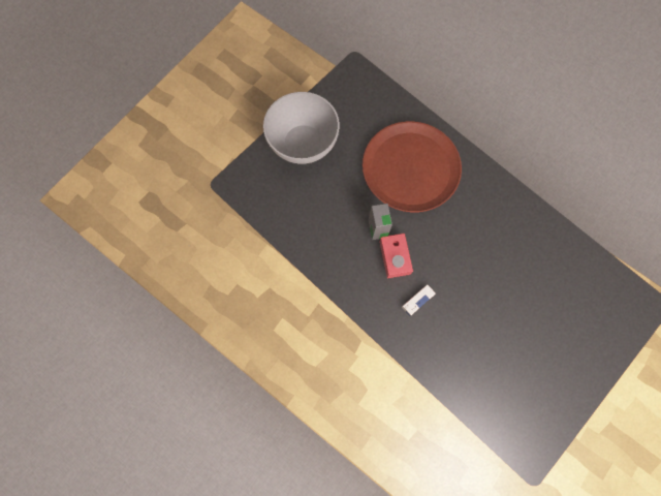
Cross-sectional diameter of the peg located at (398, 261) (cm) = 1.9
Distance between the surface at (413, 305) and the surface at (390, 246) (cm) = 9.7
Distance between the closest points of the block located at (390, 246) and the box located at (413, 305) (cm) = 3.0
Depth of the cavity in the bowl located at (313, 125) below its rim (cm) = 5.5
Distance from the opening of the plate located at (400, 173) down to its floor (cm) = 0.9
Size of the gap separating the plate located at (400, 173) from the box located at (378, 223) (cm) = 1.9
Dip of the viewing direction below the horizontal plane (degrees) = 74
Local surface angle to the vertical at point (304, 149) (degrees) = 90
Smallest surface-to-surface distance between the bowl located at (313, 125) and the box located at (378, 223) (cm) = 11.6
